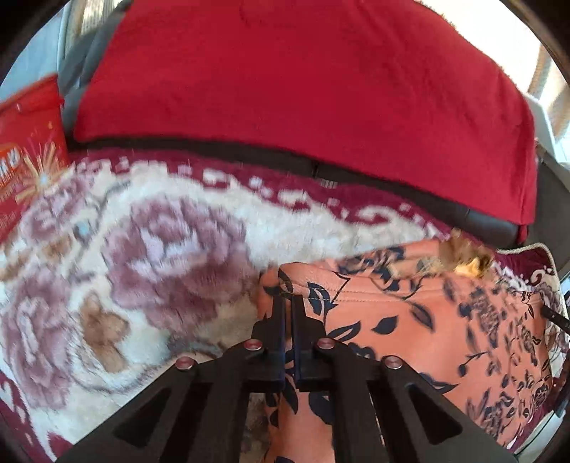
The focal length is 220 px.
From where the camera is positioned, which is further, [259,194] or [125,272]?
[259,194]

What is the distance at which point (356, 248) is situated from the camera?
233mm

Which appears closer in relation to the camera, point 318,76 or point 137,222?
point 137,222

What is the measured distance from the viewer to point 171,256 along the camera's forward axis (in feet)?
0.548

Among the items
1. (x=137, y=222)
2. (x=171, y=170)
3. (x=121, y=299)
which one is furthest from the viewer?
(x=171, y=170)

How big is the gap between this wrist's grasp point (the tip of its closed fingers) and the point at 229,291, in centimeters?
5.9

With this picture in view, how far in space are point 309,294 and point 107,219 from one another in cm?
20.7

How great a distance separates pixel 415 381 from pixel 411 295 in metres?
0.140

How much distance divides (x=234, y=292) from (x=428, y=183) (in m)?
0.373

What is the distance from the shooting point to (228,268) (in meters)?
0.182

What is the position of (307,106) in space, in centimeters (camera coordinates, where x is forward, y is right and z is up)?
(28.5, 3.2, 20.7)

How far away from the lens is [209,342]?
0.138 meters

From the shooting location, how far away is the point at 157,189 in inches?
8.18

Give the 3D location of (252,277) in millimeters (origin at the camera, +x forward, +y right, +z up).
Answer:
(184, -29, -28)

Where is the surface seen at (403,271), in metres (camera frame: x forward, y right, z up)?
(0.191, 0.113, -0.027)

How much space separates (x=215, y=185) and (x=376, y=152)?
25.2 cm

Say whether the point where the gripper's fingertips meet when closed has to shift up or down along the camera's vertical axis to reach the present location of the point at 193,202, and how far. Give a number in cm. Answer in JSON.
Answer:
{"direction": "up", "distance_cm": 7.8}

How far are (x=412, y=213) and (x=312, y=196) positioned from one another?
0.478 ft

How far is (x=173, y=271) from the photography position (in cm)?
16.0

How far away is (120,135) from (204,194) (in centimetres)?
24.6

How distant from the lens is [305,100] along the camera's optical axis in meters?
0.281

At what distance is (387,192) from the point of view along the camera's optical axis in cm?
32.8

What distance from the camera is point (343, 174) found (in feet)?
1.110

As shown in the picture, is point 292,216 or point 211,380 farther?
point 292,216

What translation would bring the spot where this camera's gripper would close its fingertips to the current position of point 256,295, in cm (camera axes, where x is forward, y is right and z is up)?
(4.3, -2.4, -0.7)

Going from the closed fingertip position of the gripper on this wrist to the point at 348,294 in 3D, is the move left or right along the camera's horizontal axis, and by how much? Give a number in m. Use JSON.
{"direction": "right", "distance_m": 0.047}

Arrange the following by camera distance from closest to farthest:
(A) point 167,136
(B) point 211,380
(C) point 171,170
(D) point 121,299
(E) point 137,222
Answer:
(B) point 211,380 < (D) point 121,299 < (E) point 137,222 < (C) point 171,170 < (A) point 167,136
